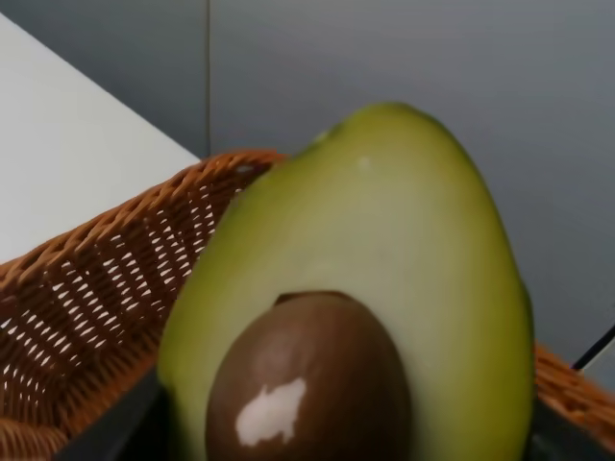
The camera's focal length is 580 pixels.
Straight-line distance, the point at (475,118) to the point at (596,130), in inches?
2.9 inches

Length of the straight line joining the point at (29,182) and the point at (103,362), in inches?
5.1 inches

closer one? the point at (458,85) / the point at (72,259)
the point at (72,259)

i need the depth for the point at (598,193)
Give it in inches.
13.5 inches

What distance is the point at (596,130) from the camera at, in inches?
12.9 inches

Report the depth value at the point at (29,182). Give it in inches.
13.4 inches

